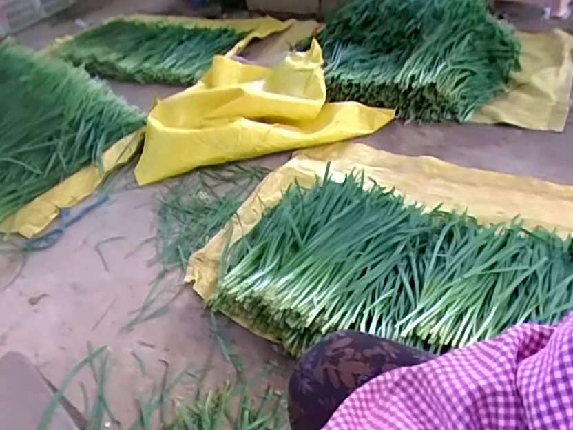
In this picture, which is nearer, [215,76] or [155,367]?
[155,367]

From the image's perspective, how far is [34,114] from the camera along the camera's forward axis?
4.269 ft

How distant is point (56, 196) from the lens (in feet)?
4.086

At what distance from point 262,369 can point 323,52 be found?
2.914 ft

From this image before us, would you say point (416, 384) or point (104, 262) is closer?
point (416, 384)

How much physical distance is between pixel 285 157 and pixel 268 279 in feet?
1.644

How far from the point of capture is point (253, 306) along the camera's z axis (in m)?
0.820

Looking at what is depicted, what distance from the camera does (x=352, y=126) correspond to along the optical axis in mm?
1304

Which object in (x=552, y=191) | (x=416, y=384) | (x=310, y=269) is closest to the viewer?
(x=416, y=384)

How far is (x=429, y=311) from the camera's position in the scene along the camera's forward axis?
697mm

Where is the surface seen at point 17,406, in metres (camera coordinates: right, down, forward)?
(-0.312, 0.221, 0.583)

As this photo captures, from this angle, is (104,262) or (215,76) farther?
(215,76)

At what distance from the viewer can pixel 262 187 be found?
3.828ft

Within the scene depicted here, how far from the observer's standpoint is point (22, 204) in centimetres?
123.5

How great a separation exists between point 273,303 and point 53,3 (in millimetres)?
2169

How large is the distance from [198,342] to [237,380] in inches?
4.27

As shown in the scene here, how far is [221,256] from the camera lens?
1.030 meters

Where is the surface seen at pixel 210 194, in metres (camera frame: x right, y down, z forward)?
(-0.179, -0.048, 1.185)

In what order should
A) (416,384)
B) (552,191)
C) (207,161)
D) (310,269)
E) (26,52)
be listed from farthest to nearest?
(26,52) > (207,161) > (552,191) > (310,269) > (416,384)

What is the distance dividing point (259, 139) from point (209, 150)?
123 mm

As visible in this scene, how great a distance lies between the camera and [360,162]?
1.226 m

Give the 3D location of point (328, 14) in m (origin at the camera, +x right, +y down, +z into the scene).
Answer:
(0.143, -0.676, 1.694)

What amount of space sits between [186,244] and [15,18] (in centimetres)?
180.2
